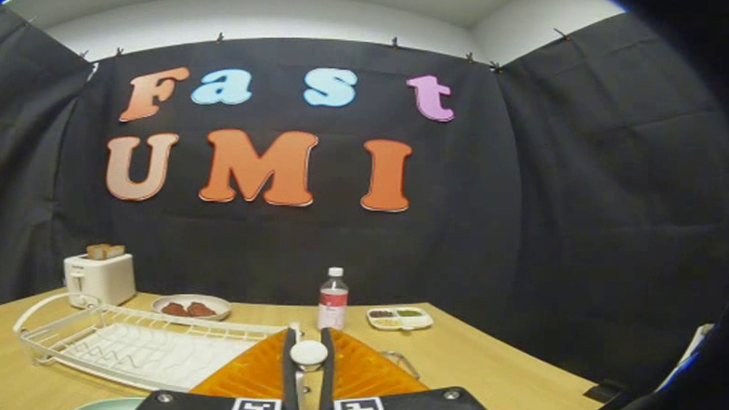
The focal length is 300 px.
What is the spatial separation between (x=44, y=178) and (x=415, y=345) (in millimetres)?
1315

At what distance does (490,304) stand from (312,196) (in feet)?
2.477

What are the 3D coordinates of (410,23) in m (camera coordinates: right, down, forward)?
(0.287, -1.035, 1.264)

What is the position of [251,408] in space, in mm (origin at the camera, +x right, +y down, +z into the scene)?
(-26, 61, 58)

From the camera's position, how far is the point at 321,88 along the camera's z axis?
94.2cm

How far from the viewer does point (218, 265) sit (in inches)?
31.95

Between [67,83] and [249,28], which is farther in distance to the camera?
[249,28]

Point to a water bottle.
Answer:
[332,299]

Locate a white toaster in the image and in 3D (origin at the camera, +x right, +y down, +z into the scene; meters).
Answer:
(100,277), at (-0.592, 0.184, 0.482)

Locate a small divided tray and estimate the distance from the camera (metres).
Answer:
(399, 316), 0.744 metres

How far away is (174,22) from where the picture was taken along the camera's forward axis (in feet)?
3.121

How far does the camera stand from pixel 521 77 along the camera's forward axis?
0.993m

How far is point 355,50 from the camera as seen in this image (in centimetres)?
99.1

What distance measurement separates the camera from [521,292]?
969 mm

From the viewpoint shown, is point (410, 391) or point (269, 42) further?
point (269, 42)

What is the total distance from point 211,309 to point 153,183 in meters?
0.501

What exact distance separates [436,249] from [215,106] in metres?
0.893

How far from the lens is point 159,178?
31.39 inches

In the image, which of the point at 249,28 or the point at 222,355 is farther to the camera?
the point at 249,28

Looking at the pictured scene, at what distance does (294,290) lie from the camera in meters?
0.852
